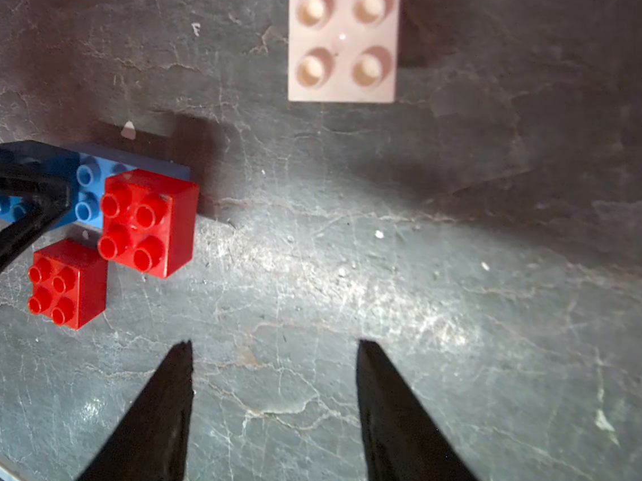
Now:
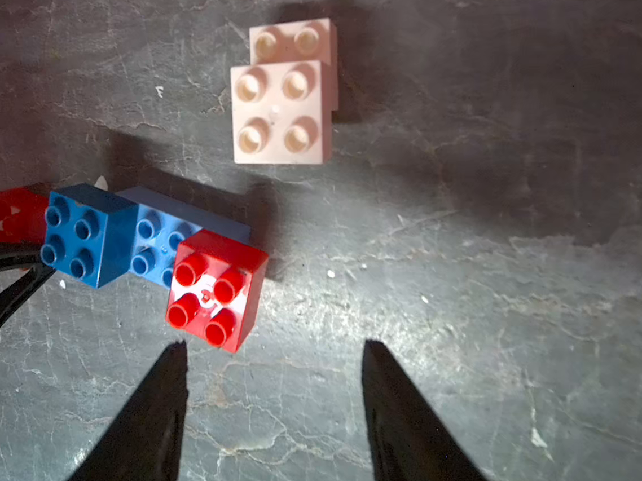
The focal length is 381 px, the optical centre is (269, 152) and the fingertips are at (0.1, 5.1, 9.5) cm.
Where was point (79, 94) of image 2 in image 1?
[107, 31]
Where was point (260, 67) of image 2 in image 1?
out of view
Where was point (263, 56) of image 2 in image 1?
out of view
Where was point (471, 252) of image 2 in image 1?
[545, 216]
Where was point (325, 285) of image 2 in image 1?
[371, 246]
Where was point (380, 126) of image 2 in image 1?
[448, 71]
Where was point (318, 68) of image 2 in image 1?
out of view
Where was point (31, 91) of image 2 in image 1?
[55, 28]
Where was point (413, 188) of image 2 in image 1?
[482, 142]
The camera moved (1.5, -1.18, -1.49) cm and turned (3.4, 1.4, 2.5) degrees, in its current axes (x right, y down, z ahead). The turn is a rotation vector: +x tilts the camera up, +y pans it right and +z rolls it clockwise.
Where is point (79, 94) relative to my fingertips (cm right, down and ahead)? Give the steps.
Match in image 1: (107, 31)
Lens distortion: small, but non-square pixels can throw off triangulation
Depth by eye ~ 20.2 cm
Right of the camera ~ -10.1 cm
Down from the camera ~ -2.9 cm
From the fingertips = (right, down, depth) - fingertips = (-10.1, -2.9, 20.2) - (0.1, 5.1, 9.5) = (-10.2, -8.0, 10.7) cm
Would closing now pinch that exact spot? no
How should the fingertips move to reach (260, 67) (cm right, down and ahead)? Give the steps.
Match in image 1: out of view, so can't triangulate
Depth by eye ~ 12.8 cm
Right of the camera ~ -0.3 cm
Down from the camera ~ -2.7 cm
From the fingertips = (right, down, depth) - fingertips = (-0.3, -2.7, 12.8) - (0.1, 5.1, 9.5) = (-0.4, -7.8, 3.3) cm
Would closing now pinch that exact spot? no
